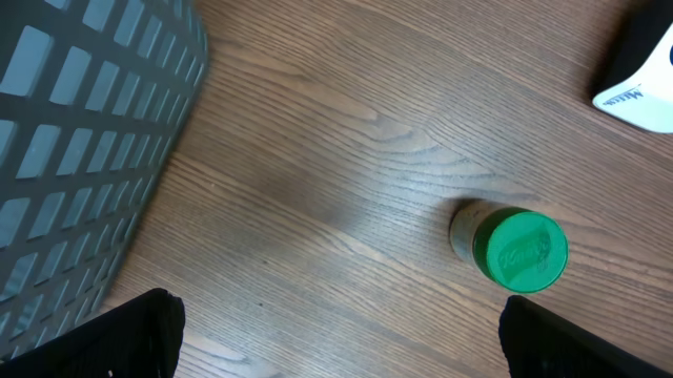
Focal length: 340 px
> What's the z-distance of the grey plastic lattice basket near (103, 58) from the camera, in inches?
7 in
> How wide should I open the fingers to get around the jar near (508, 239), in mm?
60 mm
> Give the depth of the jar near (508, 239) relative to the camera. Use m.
0.26 m
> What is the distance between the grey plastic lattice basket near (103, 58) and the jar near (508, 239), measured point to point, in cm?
28 cm
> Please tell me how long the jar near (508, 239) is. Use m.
0.10 m
